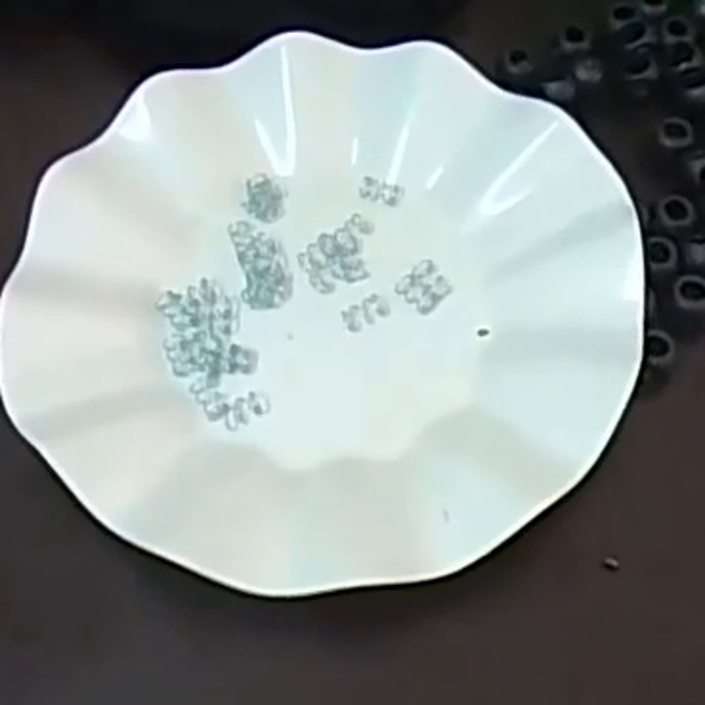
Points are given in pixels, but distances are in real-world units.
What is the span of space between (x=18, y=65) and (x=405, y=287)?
0.17 meters

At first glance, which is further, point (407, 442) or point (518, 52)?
point (518, 52)

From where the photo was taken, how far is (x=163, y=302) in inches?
13.53

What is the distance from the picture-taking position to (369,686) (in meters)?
0.31

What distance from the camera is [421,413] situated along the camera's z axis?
1.078 feet

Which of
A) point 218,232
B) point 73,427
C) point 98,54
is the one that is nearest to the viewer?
point 73,427

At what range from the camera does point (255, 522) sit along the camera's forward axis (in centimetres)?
30.4

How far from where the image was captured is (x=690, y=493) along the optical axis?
0.33m

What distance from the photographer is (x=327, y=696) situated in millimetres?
302

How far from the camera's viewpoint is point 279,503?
31.0 cm

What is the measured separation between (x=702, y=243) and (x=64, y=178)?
0.20 meters

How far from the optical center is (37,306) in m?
0.33

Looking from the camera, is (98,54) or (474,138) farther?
(98,54)

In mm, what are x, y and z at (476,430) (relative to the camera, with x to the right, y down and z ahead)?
(36, 23, 321)

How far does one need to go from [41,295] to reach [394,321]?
4.28 inches

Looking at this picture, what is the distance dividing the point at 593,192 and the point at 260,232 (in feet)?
0.35

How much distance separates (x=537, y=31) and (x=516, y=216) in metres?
0.08

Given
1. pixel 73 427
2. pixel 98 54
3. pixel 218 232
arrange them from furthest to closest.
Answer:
pixel 98 54, pixel 218 232, pixel 73 427

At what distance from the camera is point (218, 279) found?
350 millimetres

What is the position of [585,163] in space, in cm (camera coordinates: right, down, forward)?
(7.3, -5.9, 34.6)

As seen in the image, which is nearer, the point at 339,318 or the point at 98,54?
the point at 339,318

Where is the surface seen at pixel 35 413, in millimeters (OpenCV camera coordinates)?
(-90, 17, 312)
